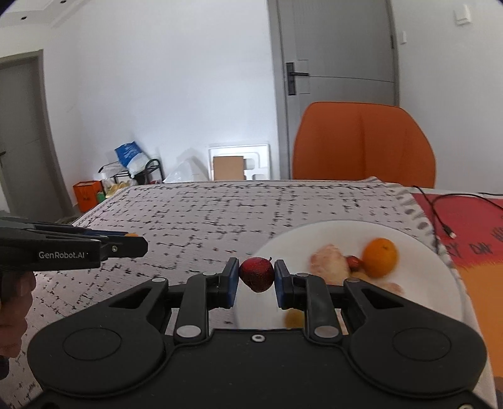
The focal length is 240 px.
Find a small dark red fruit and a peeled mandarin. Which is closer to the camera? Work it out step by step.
Small dark red fruit: pixel (257, 273), depth ~ 12.4 cm
Peeled mandarin: pixel (330, 263), depth ~ 21.5 cm
Compare the depths: 12.4 < 21.5
Closer: small dark red fruit
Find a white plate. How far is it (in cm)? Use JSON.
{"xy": [418, 252], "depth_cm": 20.3}
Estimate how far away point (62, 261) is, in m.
0.102
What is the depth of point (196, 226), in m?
0.347
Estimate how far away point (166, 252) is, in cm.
29.3
